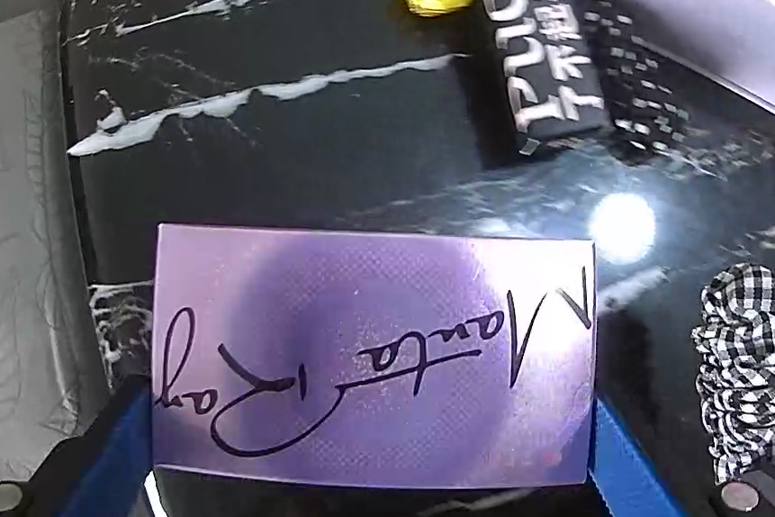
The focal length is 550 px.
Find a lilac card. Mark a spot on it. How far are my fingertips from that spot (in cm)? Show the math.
Where the fingertips would meet: pixel (365, 370), depth: about 13.1 cm
Lilac card: pixel (350, 358), depth: about 10.2 cm
Forward = object depth - fingertip depth = 10.2 - 13.1 = -2.9 cm
Right of the fingertips: about -0.3 cm
Down from the fingertips: about -1.0 cm
Distance = sqrt(forward^2 + right^2 + down^2) = sqrt((-2.9)^2 + (-0.3)^2 + (-1.0)^2) = 3.1 cm
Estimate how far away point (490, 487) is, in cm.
9.6
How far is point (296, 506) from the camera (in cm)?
15.9
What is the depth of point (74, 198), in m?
0.177
